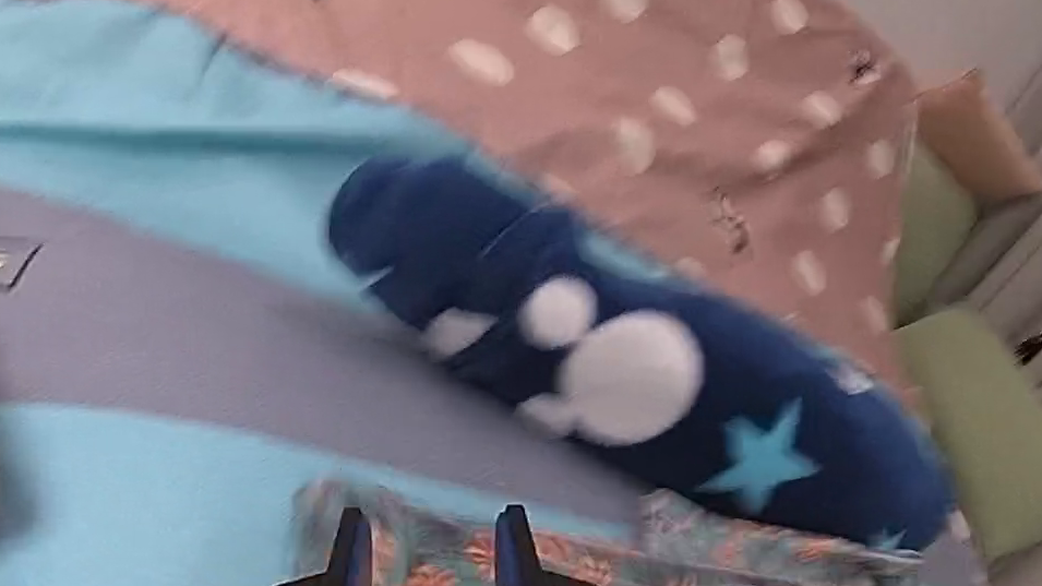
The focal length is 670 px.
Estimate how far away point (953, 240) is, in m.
1.179
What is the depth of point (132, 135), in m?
0.386
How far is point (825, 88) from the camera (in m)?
0.959
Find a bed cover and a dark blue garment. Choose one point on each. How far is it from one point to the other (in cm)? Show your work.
Bed cover: pixel (170, 356), depth ≈ 25.1 cm
Dark blue garment: pixel (697, 395), depth ≈ 28.9 cm
Difference in the image plane ≈ 22.4 cm
Depth difference = 28.9 − 25.1 = 3.8 cm
Straight-line distance = √(difference in the image plane² + depth difference²) = √(22.4² + 3.8²) = 22.7 cm
